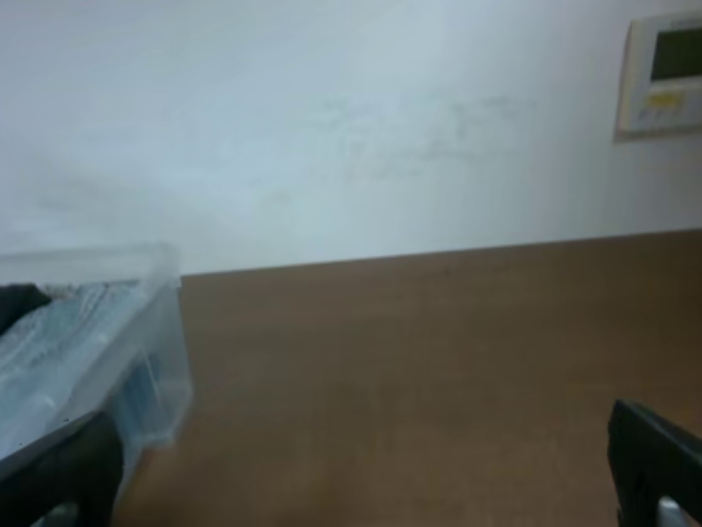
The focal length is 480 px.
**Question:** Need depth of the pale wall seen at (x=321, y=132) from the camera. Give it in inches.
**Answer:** Roughly 22.9 in.

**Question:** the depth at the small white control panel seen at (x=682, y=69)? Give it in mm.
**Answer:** That's 540 mm.

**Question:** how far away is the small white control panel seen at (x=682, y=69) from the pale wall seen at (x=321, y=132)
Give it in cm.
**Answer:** 42.1 cm

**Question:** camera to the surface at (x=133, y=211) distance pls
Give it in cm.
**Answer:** Around 62.1 cm.

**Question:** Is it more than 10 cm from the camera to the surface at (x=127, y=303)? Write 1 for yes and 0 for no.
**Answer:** 1

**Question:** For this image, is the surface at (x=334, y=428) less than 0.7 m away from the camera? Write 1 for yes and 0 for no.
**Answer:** 1

